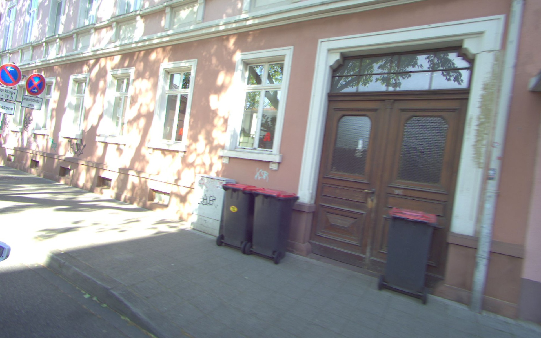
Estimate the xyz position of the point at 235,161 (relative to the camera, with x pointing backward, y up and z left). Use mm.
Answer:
(-5723, 298, 738)

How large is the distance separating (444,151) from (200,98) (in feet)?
16.3

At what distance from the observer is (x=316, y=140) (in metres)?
4.87

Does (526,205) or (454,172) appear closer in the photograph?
(526,205)

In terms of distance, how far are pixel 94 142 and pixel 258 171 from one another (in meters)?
6.23

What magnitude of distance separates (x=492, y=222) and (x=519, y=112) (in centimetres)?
135

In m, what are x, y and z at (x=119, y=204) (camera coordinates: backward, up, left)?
(-7.24, -0.69, 3.97)

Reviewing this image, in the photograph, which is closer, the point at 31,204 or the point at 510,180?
the point at 510,180

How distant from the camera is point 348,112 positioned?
4.79 m

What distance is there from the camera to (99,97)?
8.65m

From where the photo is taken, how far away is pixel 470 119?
376cm

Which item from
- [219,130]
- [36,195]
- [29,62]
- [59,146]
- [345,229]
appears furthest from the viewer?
[29,62]

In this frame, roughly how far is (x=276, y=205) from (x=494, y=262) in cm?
284

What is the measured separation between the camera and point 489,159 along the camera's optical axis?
3.61m

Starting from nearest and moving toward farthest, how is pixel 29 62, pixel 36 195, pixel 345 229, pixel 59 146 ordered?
1. pixel 345 229
2. pixel 36 195
3. pixel 59 146
4. pixel 29 62

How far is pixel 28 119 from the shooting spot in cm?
1137

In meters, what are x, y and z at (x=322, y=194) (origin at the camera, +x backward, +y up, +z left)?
(-4.96, -0.30, -0.91)

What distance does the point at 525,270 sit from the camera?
3.30 m

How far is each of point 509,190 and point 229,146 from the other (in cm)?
460

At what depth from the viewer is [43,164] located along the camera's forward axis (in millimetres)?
10282

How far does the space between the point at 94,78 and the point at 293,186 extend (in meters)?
7.84

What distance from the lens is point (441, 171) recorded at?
402 centimetres

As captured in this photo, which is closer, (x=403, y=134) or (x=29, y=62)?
(x=403, y=134)
